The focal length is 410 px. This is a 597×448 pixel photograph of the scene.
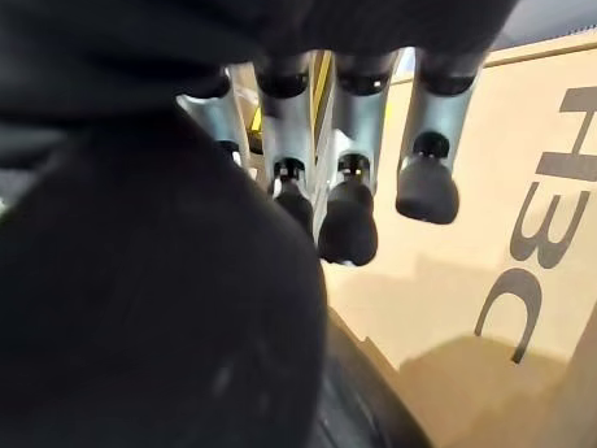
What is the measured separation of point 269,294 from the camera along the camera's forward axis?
0.065 meters

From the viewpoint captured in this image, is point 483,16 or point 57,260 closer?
point 57,260

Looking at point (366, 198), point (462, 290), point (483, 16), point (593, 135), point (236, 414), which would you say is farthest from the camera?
point (462, 290)

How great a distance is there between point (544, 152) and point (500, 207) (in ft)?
0.143

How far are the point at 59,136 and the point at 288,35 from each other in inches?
1.77

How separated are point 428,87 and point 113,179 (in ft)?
0.297

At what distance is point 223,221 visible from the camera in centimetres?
6.5

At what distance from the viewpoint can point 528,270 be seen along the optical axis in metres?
0.256

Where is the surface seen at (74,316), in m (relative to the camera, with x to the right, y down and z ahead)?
(-0.033, 0.014, 0.060)

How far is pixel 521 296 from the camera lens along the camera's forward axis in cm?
25.6

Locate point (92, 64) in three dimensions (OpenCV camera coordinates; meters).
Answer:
(-0.027, -0.021, 0.056)

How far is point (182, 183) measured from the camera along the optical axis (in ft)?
0.213

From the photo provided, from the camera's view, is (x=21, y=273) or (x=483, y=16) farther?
(x=483, y=16)

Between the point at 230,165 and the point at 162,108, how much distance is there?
0.56 inches

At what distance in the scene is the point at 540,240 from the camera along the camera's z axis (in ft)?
0.831

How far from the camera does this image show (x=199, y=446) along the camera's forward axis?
0.197 ft

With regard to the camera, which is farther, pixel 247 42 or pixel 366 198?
pixel 366 198

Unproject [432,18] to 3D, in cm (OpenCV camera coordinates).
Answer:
(2.6, -3.9, 8.1)

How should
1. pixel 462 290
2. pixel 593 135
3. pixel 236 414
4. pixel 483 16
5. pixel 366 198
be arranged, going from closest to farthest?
pixel 236 414, pixel 483 16, pixel 366 198, pixel 593 135, pixel 462 290

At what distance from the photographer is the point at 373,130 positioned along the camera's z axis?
13.7 cm

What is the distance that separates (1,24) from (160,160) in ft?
0.081

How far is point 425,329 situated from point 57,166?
12.32 inches

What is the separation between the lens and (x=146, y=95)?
0.063 metres
